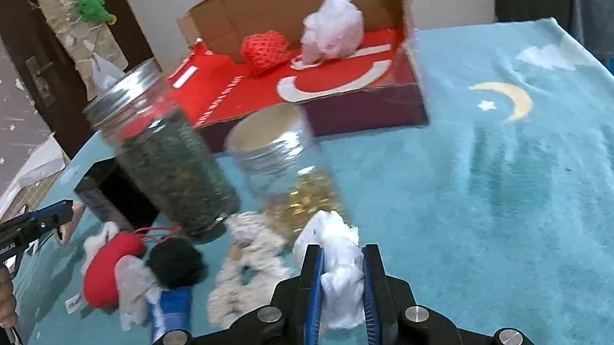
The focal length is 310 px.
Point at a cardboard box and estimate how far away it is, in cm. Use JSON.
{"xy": [366, 91], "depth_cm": 20.9}
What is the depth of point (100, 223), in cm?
27.9
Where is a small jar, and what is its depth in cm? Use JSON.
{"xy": [274, 149], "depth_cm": 13.0}
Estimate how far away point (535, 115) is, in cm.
20.2
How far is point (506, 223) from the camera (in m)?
0.149
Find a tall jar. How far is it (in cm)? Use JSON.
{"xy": [138, 118], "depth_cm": 14.7}
